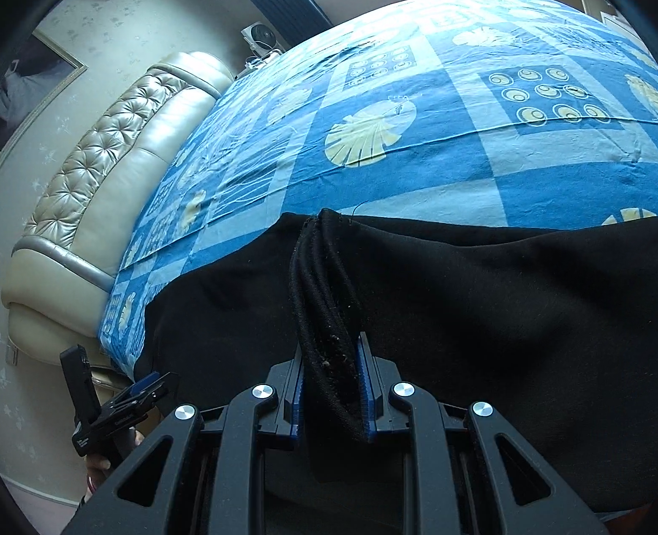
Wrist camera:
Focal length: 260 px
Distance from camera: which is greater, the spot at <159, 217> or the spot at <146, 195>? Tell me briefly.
Farther: the spot at <146, 195>

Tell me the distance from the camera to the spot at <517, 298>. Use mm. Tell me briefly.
It's about 101 millimeters away.

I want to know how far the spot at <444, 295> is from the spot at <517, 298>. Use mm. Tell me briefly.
It's about 38 millimeters.

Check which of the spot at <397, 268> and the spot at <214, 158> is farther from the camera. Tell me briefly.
The spot at <214, 158> is further.

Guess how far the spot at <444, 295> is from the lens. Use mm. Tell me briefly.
I'd say 118 millimeters.

